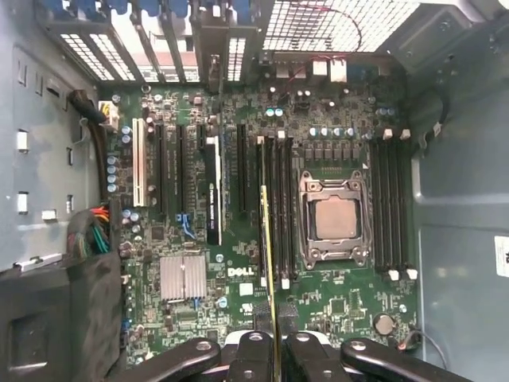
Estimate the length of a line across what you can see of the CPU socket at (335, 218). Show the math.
Actual size ~ 8.3 cm
Edge pixels: (335, 180), (335, 259)
Apparent size = 259 - 180 = 79 px
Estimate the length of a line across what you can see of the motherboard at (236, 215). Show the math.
Actual size ~ 30.6 cm
Edge pixels: (122, 225), (411, 201)
Apparent size = sqrt((411 - 122)**2 + (225 - 201)**2) = 290 px
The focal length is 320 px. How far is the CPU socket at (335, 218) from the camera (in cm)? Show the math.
Depth = focal length * actual size / apparent size = 320 * 8.3 / 79 = 33.6 cm
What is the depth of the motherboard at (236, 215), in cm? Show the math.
Depth = focal length * actual size / apparent size = 320 * 30.6 / 290 = 33.8 cm
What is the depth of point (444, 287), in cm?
30.2
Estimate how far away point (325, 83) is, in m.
0.33
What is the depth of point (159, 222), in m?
0.32
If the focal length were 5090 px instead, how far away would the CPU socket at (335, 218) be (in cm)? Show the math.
Depth = focal length * actual size / apparent size = 5090 * 8.3 / 79 = 534.8 cm
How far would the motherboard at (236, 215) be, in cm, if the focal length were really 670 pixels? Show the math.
Depth = focal length * actual size / apparent size = 670 * 30.6 / 290 = 70.7 cm
